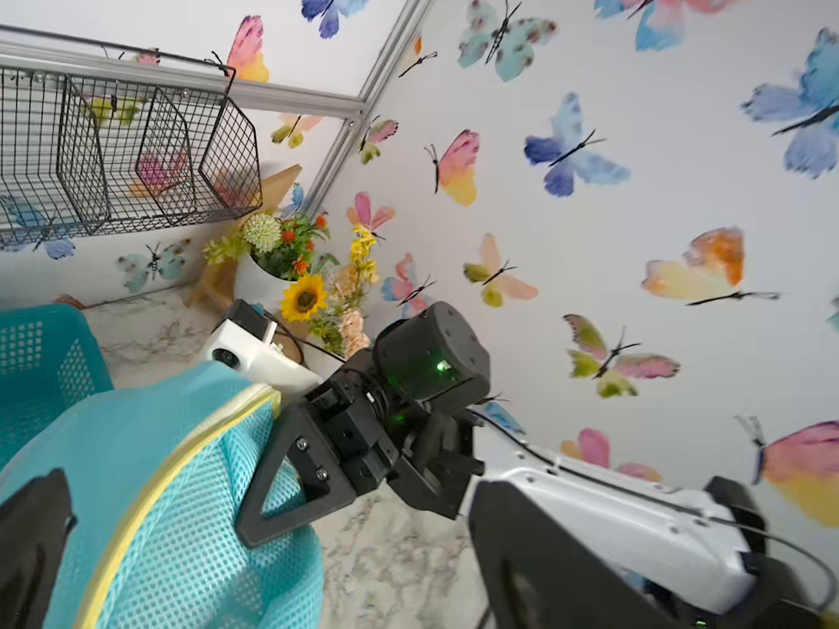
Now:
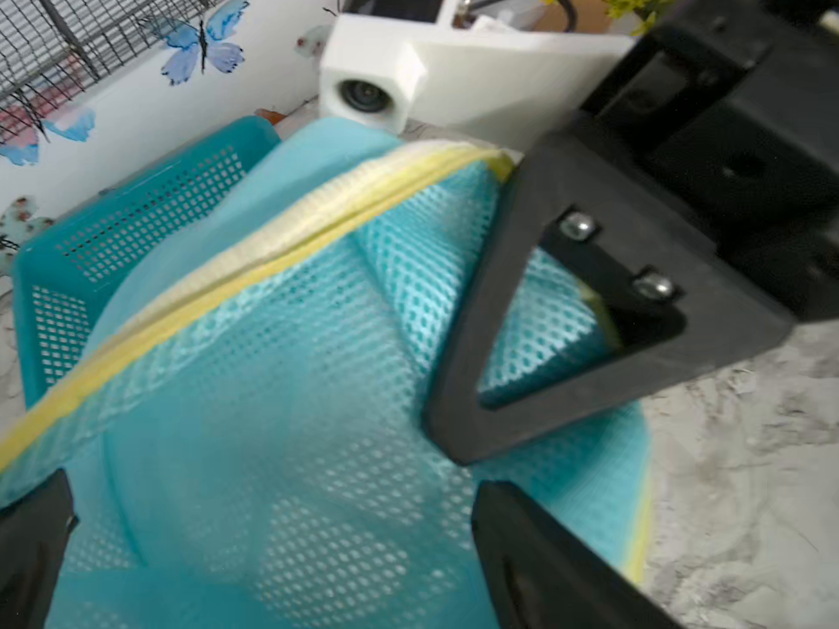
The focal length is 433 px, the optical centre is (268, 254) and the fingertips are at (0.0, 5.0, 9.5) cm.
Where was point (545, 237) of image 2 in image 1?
[290, 447]
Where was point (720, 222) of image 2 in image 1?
[340, 453]
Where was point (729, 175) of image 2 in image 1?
[344, 436]
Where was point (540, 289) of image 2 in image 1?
[283, 471]
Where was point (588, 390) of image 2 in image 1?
[297, 515]
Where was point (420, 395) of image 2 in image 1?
[235, 512]
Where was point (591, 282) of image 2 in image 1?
[300, 471]
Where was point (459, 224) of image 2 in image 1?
[259, 433]
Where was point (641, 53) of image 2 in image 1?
[326, 386]
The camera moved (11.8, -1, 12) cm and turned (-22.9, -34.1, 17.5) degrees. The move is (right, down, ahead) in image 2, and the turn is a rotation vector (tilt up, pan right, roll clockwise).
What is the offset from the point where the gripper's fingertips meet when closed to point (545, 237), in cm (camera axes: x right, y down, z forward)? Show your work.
Same point in image 1: (290, 447)
Lens distortion: small
Corrected for the turn = (290, 447) rotated by (22.9, 34.1, -17.5) degrees = (621, 222)
Disparity in x = 621 − 545 = 76 px
Pixels from centre = 621 − 268 = 353 px
Depth = (focal length × move right − pixels from centre × move ahead) ÷ disparity = (433 × 11.8 − 353 × 12) ÷ 76 = (5109.4 − 4236) ÷ 76 = 873.4 ÷ 76 = 11.5 cm
Right of the camera = (x − centre x) × depth ÷ focal length = (545 − 268) × 11.5 ÷ 433 = 7.4 cm
Down from the camera = (y − centre y) × depth ÷ focal length = (237 − 254) × 11.5 ÷ 433 = -0.5 cm
From the fingertips = (right, down, depth) − fingertips = (7.4, -0.5, 11.5) − (0.0, 5.0, 9.5) = (7.4, -5.5, 2.0) cm
Would closing now pinch that exact spot? no
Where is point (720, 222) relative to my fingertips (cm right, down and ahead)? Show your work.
Same point in image 1: (340, 453)
Lens distortion: small, but non-square pixels can throw off triangulation
Depth ≈ 9.6 cm
Right of the camera = (x − centre x) × depth ÷ focal length = (720 − 268) × 9.6 ÷ 433 = 10.0 cm
Down from the camera = (y − centre y) × depth ÷ focal length = (222 − 254) × 9.6 ÷ 433 = -0.7 cm
From the fingertips = (right, down, depth) − fingertips = (10.0, -0.7, 9.6) − (0.0, 5.0, 9.5) = (10.0, -5.7, 0.1) cm
Would closing now pinch that exact spot? no
